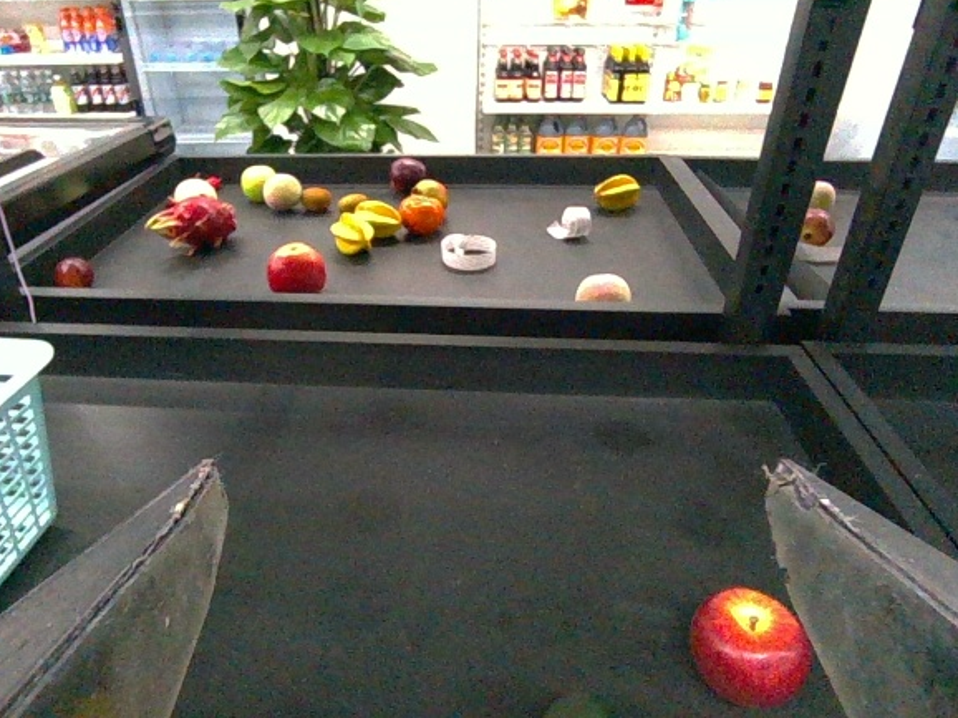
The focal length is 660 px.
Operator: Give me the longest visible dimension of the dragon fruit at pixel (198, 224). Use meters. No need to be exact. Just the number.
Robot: 0.14
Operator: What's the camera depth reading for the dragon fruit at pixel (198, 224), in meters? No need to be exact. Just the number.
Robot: 1.19
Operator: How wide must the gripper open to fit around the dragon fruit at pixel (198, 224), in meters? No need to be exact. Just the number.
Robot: 0.09
